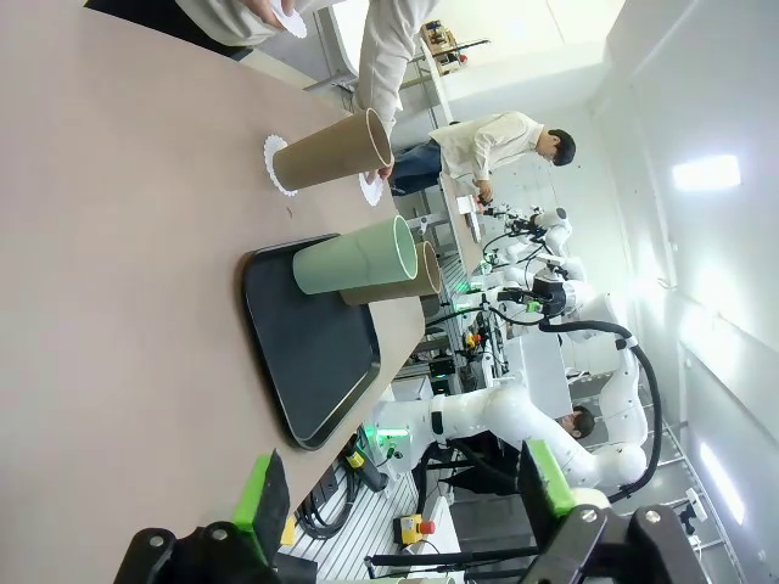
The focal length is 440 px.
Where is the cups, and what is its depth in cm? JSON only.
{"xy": [330, 151], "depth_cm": 57.1}
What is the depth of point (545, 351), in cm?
255.1
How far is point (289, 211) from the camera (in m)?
0.633
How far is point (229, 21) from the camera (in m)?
0.607
